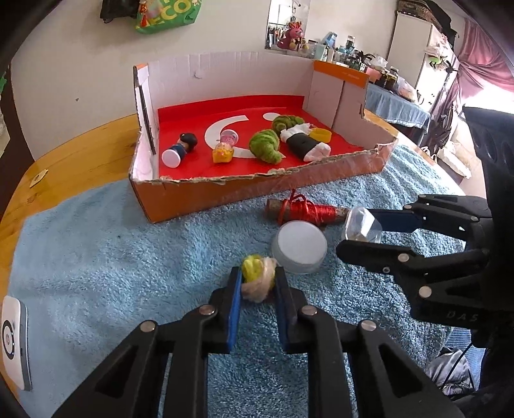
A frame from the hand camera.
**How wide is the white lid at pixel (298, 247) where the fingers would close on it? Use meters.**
0.037 m

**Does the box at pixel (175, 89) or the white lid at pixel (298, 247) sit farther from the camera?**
The box

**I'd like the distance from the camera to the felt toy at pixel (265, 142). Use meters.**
0.183 m

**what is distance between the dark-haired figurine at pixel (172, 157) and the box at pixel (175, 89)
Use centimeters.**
14.3 cm

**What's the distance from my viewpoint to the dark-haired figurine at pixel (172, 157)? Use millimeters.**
177 mm

